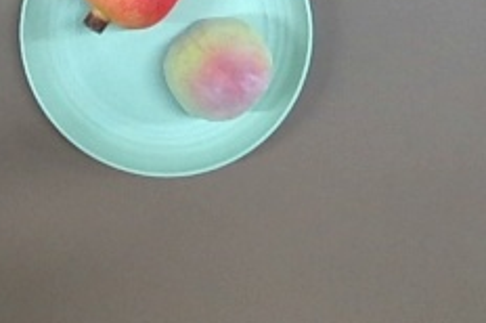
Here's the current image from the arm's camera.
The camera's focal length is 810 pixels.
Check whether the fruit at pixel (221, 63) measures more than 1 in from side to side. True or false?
true
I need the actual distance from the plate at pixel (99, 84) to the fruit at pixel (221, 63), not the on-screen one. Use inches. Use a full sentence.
Measured in 3D, the distance from the plate at pixel (99, 84) to the fruit at pixel (221, 63) is 4.6 in.
